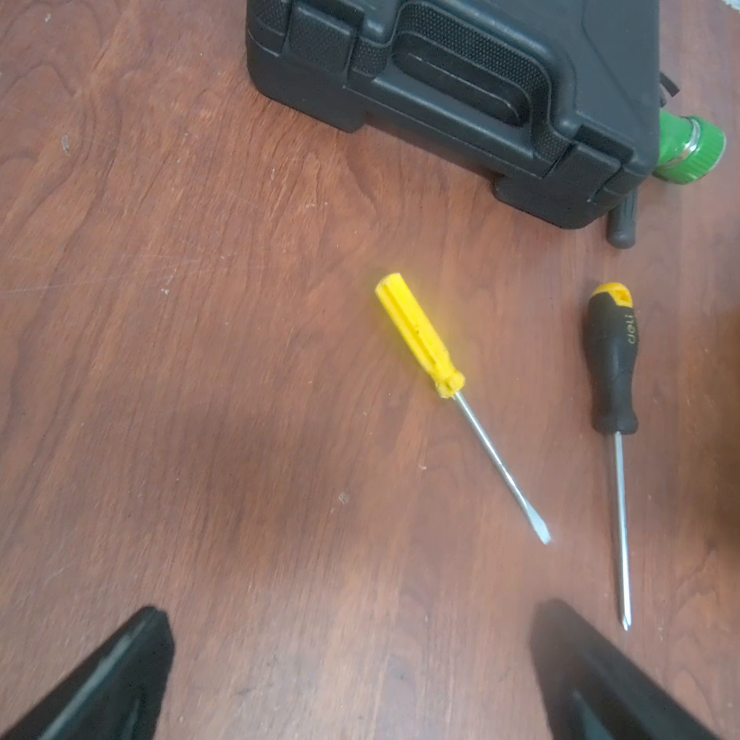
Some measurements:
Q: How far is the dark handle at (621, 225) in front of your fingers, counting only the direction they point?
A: The axial distance from the jaws to the dark handle at (621, 225) is 0.236 m.
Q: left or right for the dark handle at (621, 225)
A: To center on the dark handle at (621, 225), the arm must translate right.
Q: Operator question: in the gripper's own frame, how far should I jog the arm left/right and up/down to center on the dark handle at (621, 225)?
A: To line the gripper up with the dark handle at (621, 225) in its own frame, it should move 0.182 m to the right and 0.048 m up.
